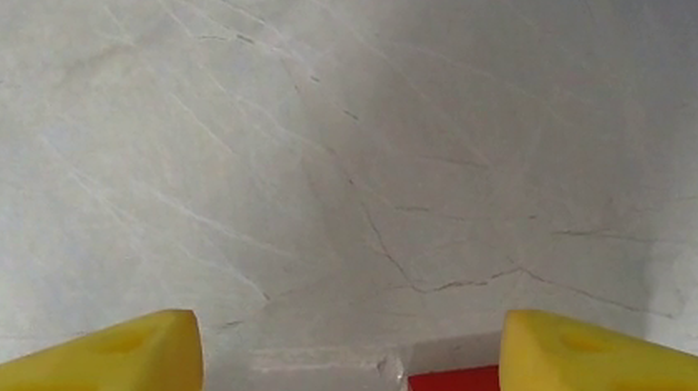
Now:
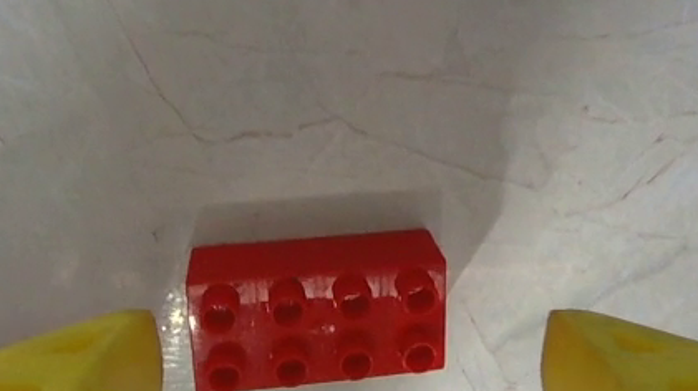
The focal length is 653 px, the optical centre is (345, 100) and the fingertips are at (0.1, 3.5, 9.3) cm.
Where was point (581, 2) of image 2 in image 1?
out of view
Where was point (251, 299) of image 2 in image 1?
out of view
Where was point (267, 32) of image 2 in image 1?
[470, 205]
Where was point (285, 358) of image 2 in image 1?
out of view
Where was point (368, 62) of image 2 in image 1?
[545, 224]
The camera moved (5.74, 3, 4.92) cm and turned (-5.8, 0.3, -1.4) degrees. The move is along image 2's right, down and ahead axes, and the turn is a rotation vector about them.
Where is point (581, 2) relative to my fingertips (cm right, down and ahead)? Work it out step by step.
In image 1: out of view, so can't triangulate
Depth by eye ≈ 17.0 cm
Right of the camera = (x − centre x) × depth / focal length = (581 − 345) × 17.0 / 653 = 6.1 cm
Down from the camera = (y − centre y) × depth / focal length = (2 − 100) × 17.0 / 653 = -2.6 cm
Offset = (right, down, depth) − fingertips = (6.1, -2.6, 17.0) − (0.1, 3.5, 9.3) = (6.0, -6.1, 7.7) cm
Between the fingers? no
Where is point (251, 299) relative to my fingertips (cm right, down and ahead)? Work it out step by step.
In image 1: out of view, so can't triangulate
Depth by eye ≈ 15.6 cm
Right of the camera = (x − centre x) × depth / focal length = (251 − 345) × 15.6 / 653 = -2.2 cm
Down from the camera = (y − centre y) × depth / focal length = (299 − 100) × 15.6 / 653 = 4.8 cm
Offset = (right, down, depth) − fingertips = (-2.2, 4.8, 15.6) − (0.1, 3.5, 9.3) = (-2.3, 1.3, 6.3) cm
Between the fingers? no
